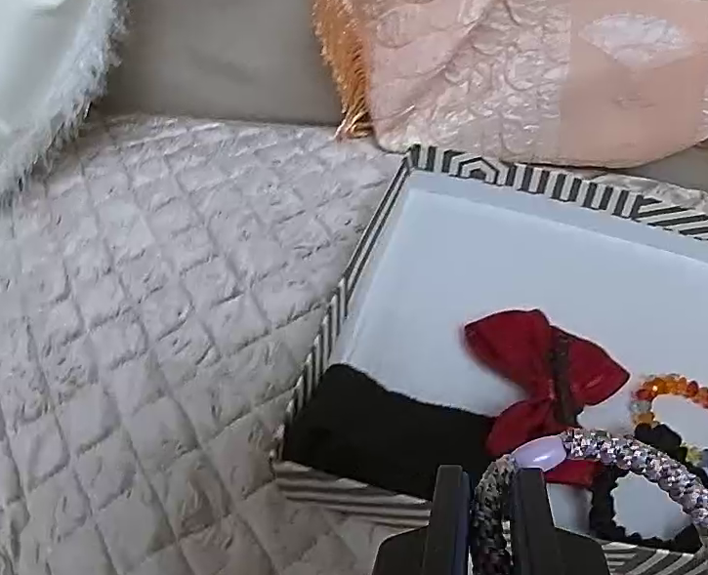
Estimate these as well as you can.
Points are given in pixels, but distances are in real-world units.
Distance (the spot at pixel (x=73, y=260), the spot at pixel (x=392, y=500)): 26.2cm.
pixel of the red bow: (x=547, y=371)
